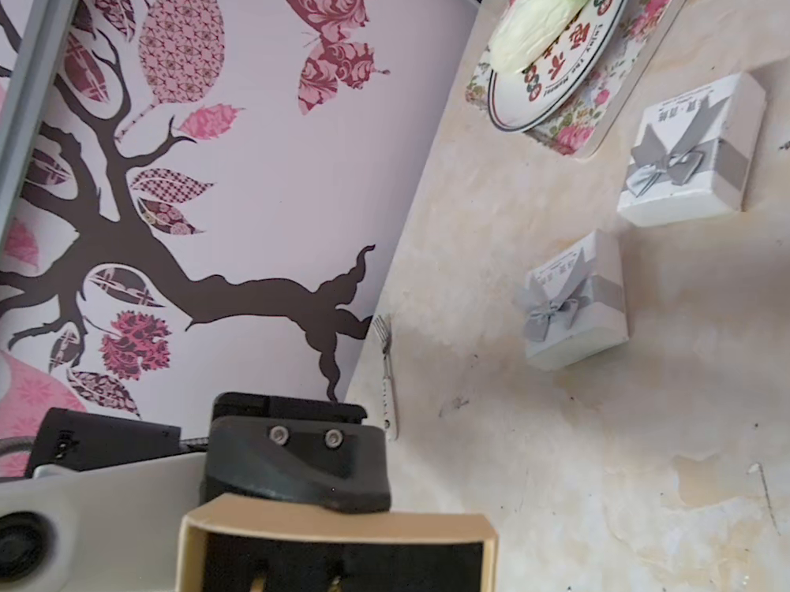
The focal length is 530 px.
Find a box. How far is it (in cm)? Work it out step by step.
Location: (698, 134)
Opposite edges: (637, 135), (751, 164)
Size in pixels = sqrt((751 - 637)^2 + (164 - 135)^2) = 118 px
Physical size ≈ 7.6 cm
Depth = focal length * physical size / size in pixels = 530 * 7.6 / 118 = 34.1 cm
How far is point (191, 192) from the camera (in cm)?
67.5
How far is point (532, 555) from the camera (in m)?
0.39
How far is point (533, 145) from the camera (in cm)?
54.0
